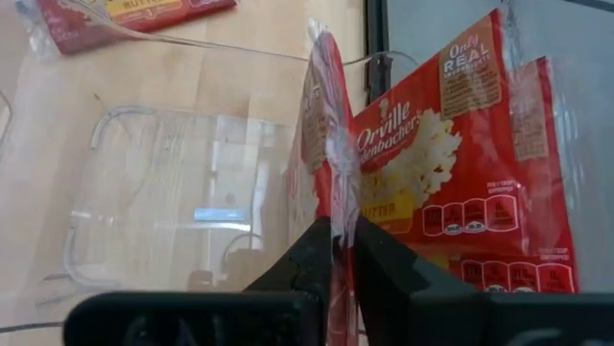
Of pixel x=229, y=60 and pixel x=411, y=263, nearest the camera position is pixel x=411, y=263.
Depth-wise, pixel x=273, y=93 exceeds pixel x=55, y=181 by 5.8 centimeters.
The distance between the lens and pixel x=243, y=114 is 27.6 centimeters.
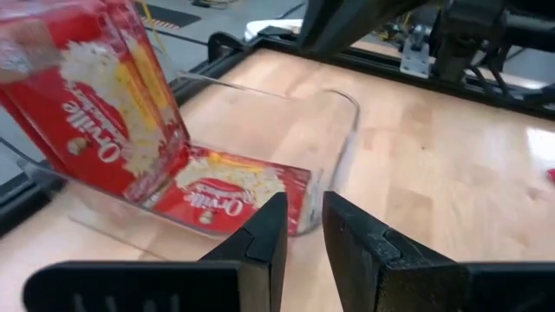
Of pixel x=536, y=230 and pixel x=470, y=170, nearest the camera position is pixel x=536, y=230.
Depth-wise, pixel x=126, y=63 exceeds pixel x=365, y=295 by 17.3 centimeters.
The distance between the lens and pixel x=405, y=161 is 35.5 centimeters.
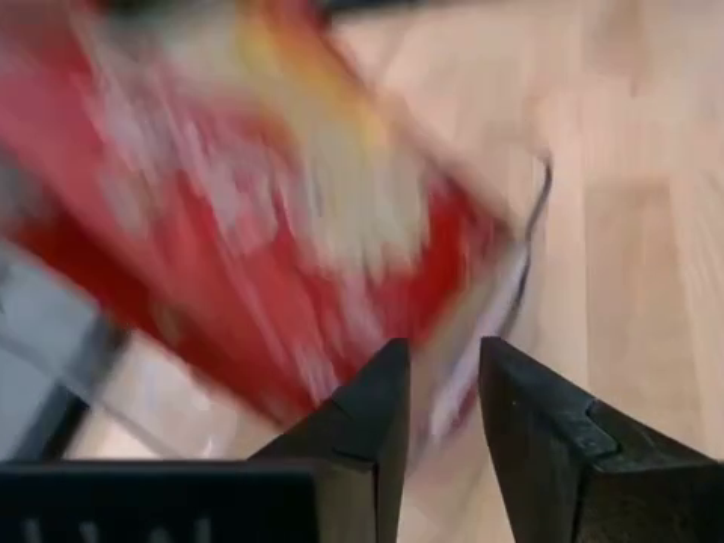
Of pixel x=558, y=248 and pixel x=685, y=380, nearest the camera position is pixel x=685, y=380.
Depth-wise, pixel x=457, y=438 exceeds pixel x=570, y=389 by 16.1 centimeters.
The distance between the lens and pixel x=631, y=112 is 31.3 centimeters.
